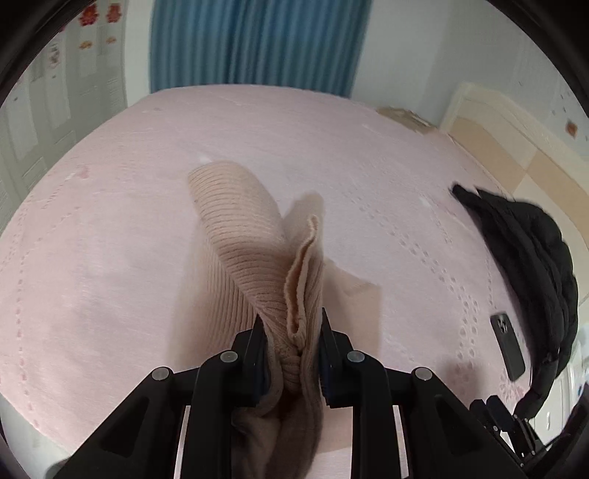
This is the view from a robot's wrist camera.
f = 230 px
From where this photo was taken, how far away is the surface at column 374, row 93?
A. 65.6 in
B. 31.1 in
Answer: A
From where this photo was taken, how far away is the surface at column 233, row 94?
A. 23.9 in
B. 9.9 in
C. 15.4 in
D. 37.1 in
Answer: D
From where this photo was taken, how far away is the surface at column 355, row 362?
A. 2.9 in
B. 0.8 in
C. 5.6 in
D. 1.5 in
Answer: A
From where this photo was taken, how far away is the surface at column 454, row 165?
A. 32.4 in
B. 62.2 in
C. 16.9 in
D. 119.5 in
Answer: A
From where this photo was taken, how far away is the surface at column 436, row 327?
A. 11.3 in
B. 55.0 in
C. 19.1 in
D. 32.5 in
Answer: A
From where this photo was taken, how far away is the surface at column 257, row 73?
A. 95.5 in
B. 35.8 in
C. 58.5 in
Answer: C
